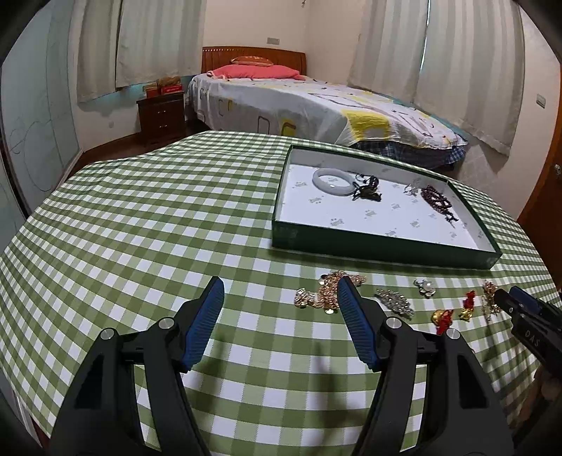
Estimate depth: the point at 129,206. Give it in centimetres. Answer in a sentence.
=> The distance from the camera to the point at 129,206 is 24.7 cm.
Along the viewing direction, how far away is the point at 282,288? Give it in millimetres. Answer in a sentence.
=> Seen from the camera, the point at 282,288 lies at a depth of 183 mm.
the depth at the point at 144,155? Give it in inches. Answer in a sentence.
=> The camera sees the point at 144,155 at a depth of 15.2 in.
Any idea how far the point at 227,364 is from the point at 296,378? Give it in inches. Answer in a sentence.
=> Between the point at 227,364 and the point at 296,378, the distance is 2.0 in.
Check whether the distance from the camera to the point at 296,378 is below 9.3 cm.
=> No.
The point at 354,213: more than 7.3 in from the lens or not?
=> Yes.
